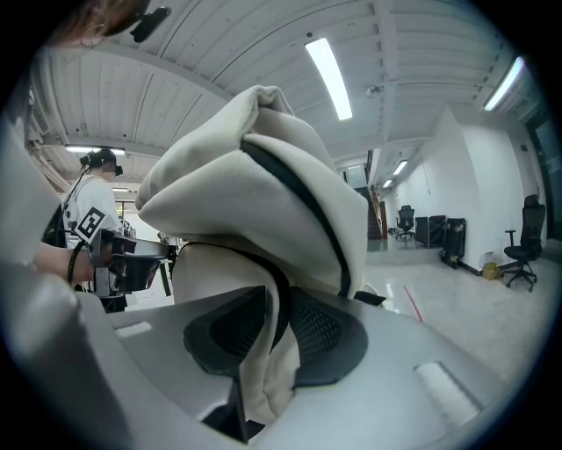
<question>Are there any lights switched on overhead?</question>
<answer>Yes, there are lit strip lights on the ceiling.</answer>
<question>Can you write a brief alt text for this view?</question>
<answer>A gripper holds a bunched-up, pale item with dark trim in a white-walled room.</answer>
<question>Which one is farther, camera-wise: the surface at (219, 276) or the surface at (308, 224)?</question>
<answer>The surface at (219, 276).</answer>
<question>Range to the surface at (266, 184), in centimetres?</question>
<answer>Around 6.9 cm.</answer>
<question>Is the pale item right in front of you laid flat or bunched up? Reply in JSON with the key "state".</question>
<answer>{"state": "bunched up"}</answer>
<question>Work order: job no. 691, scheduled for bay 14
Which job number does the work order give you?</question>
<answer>The work order gives job number 691.</answer>
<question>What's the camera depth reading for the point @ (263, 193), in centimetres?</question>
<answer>Around 7.2 cm.</answer>
